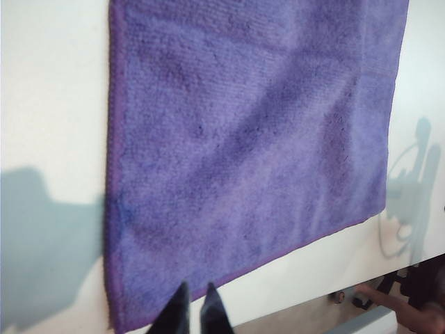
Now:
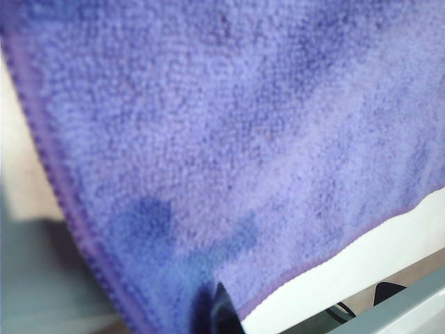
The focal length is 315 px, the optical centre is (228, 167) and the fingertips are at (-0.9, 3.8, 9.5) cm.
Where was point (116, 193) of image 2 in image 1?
[139, 202]
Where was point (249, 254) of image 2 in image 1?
[203, 256]
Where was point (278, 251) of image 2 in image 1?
[221, 258]
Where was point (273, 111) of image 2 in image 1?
[222, 170]
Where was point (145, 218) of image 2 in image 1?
[154, 222]
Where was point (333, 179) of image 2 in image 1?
[253, 214]
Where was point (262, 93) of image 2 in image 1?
[217, 161]
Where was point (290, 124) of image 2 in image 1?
[232, 177]
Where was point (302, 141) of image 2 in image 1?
[238, 188]
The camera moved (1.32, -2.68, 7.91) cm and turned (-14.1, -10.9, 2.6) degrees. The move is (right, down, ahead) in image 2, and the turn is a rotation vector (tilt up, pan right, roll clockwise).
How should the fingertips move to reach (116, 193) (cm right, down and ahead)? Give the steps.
Match in image 1: (139, 202)
Lens distortion: small
Without the rotation = (139, 202) rotated by (14.1, 10.9, -2.6) degrees = (201, 127)
Shift in x = 201 - 116 = 85 px
Pixels from centre = 201 - 228 = -27 px
Depth = (focal length * move right - pixels from centre * move ahead) / shift = (315 * 1.32 - (-27) * 7.91) / 85 = (415.8 - (-213.57)) / 85 = 629.37 / 85 = 7.4 cm
Right of the camera = (x - centre x) * depth / focal length = (116 - 228) * 7.4 / 315 = -2.6 cm
Down from the camera = (y - centre y) * depth / focal length = (193 - 167) * 7.4 / 315 = 0.6 cm
From the fingertips = (right, down, depth) - fingertips = (-2.6, 0.6, 7.4) - (-0.9, 3.8, 9.5) = (-1.7, -3.2, -2.1) cm
Between the fingers? no
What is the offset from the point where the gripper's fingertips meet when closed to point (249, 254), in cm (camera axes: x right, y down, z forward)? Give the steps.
Match in image 1: (203, 256)
Lens distortion: small
Without the rotation = (203, 256) rotated by (14.1, 10.9, -2.6) degrees = (265, 176)
Shift in y = 176 - 254 = -78 px
Pixels from centre = 176 - 167 = 9 px
Depth = (focal length * move down - pixels from centre * move ahead) / shift = (315 * (-2.68) - 9 * 7.91) / (-78) = (-844.2 - 71.19) / (-78) = -915.39 / (-78) = 11.7 cm
Right of the camera = (x - centre x) * depth / focal length = (249 - 228) * 11.7 / 315 = 0.8 cm
Down from the camera = (y - centre y) * depth / focal length = (254 - 167) * 11.7 / 315 = 3.2 cm
From the fingertips = (right, down, depth) - fingertips = (0.8, 3.2, 11.7) - (-0.9, 3.8, 9.5) = (1.7, -0.6, 2.2) cm
Between the fingers? no
